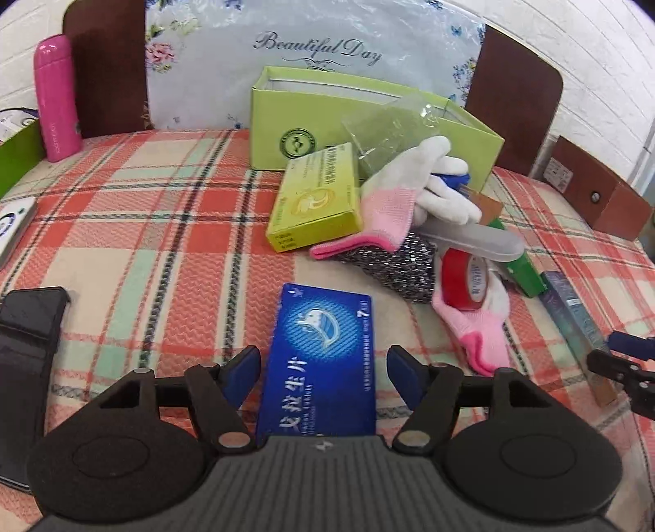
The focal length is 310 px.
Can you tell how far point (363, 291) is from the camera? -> 21.2 centimeters
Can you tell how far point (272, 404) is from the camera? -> 12.3 centimeters
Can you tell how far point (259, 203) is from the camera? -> 26.2 centimeters
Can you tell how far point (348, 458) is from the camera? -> 5.5 centimeters
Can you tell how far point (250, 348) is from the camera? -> 13.4 centimeters
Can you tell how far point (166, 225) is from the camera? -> 22.5 centimeters
